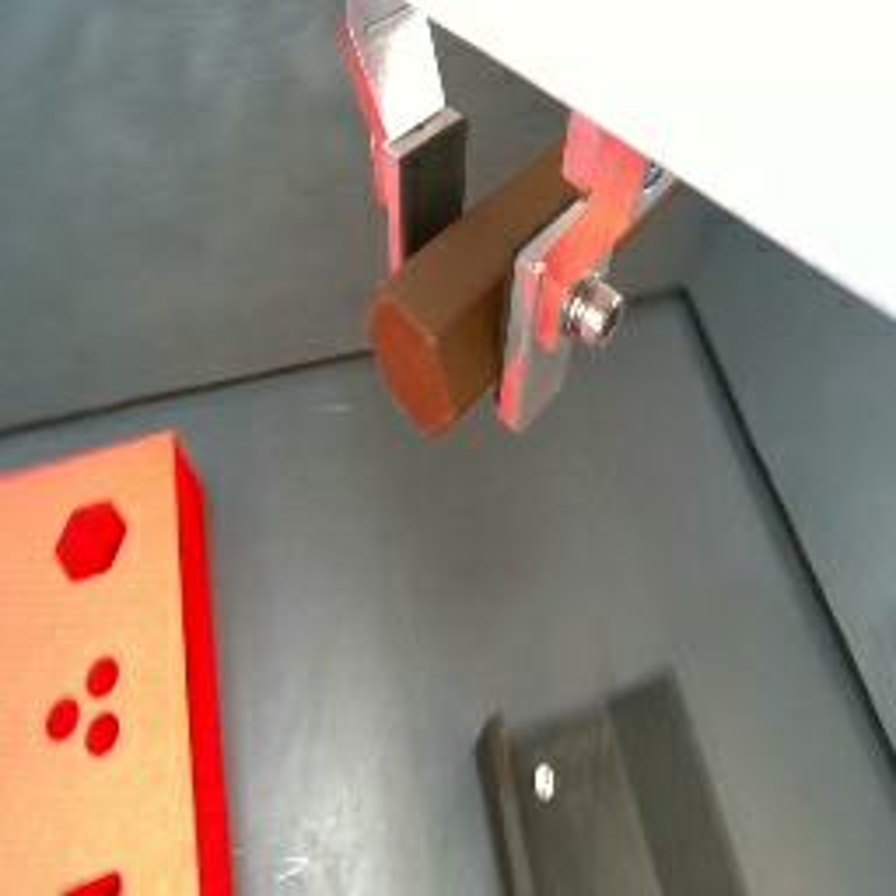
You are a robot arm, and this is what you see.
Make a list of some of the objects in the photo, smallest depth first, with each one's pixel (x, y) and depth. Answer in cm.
1. orange board with holes: [110, 733], 25.8 cm
2. dark metal bracket: [617, 799], 28.7 cm

